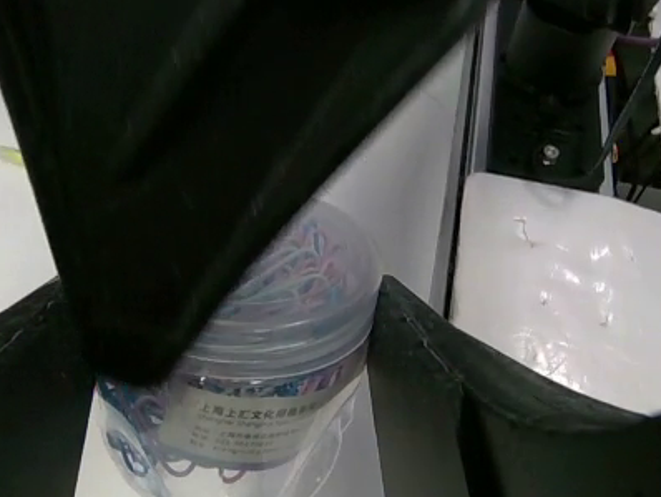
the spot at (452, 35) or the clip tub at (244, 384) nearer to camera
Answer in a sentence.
It looks like the spot at (452, 35) is nearer.
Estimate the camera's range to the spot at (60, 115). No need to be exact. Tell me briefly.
About 0.08 metres.
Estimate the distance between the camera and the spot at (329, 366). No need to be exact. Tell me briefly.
Roughly 0.12 metres.
